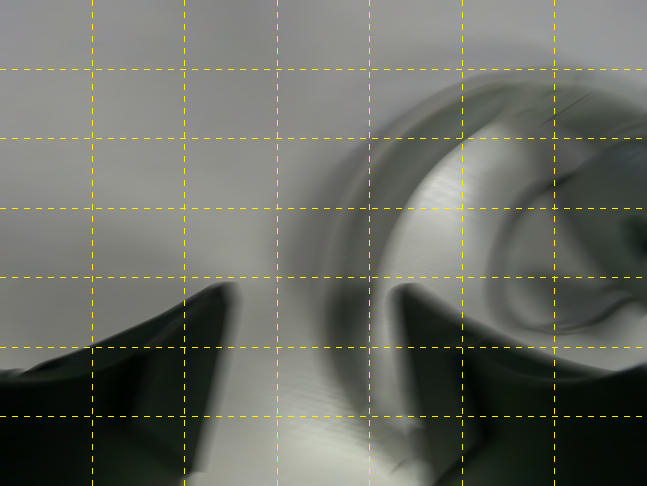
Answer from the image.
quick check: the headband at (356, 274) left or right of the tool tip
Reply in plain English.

Relative to my fingers, the headband at (356, 274) is on my right.

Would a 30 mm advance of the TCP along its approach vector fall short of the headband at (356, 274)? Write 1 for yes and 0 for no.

0

